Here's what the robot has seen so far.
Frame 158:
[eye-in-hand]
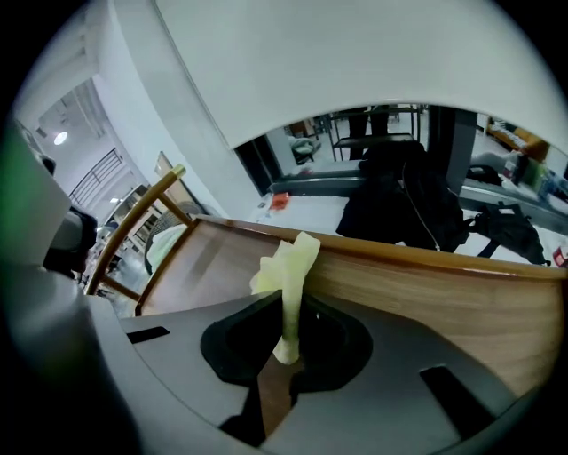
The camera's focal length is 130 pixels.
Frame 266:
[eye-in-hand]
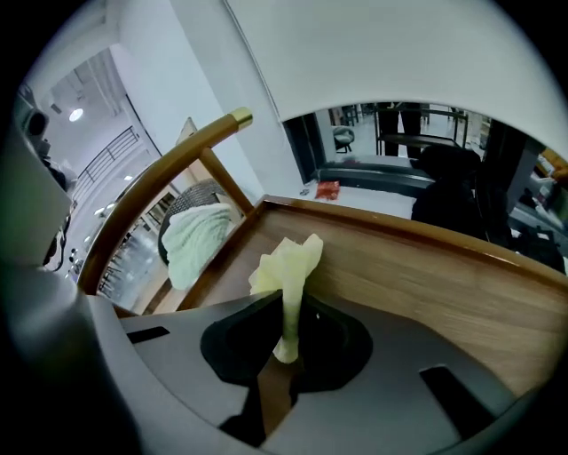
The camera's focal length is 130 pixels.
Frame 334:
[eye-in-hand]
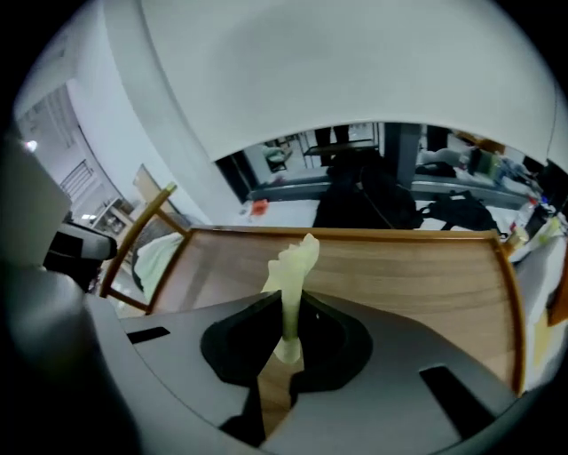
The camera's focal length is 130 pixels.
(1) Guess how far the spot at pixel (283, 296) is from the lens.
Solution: Around 9.7cm
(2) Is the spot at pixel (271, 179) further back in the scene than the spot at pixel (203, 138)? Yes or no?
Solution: Yes
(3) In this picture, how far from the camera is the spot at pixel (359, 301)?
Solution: Around 12.3cm
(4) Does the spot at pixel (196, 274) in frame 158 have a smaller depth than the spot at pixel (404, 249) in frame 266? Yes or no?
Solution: No
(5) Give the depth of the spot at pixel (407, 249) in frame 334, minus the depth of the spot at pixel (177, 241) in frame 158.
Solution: -13.6cm
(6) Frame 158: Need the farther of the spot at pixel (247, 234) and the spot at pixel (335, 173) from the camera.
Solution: The spot at pixel (335, 173)
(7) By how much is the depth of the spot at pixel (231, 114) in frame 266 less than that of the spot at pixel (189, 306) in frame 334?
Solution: 5.4cm
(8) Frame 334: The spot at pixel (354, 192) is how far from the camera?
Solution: Around 46.7cm
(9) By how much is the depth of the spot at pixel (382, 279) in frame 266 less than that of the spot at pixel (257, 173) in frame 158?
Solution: 67.6cm
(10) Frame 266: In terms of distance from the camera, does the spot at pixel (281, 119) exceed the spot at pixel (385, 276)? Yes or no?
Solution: Yes
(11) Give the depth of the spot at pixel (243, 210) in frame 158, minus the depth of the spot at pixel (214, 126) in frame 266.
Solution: 62.6cm
